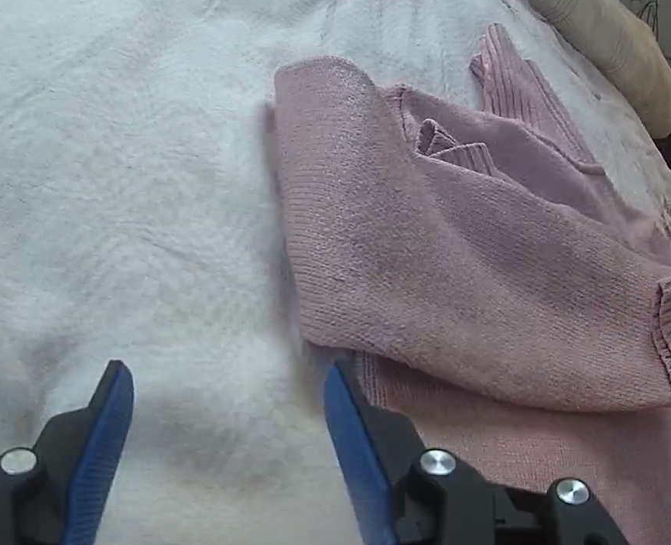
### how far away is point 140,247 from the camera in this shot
16.3 centimeters.

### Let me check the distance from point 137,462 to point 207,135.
15.9 centimeters.

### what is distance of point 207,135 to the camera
22.2 centimeters.

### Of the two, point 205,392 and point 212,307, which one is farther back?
Point 212,307.

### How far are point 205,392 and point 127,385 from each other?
4.2 centimeters.

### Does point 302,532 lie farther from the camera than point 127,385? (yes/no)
Yes.

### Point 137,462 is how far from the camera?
12.3 centimeters.

